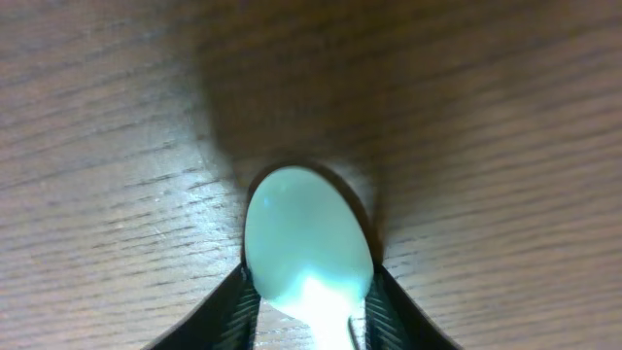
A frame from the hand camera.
The camera sees pixel (83,271) at a depth of 9.8 centimeters.
Checking pixel (35,244) against pixel (483,108), the one with less depth is pixel (483,108).
The distance separating pixel (483,108) and pixel (16,129) is roughly 10.7 centimeters.
The distance from the camera to pixel (71,82) is 6.7 centimeters.
The camera's distance to pixel (561,276) comes out to 9.6 centimeters.
The straight-line distance between pixel (71,82) and pixel (83,271) is 6.2 centimeters.
The Euclidean distance from pixel (245,299) to pixel (35,244) measures 6.8 centimeters.
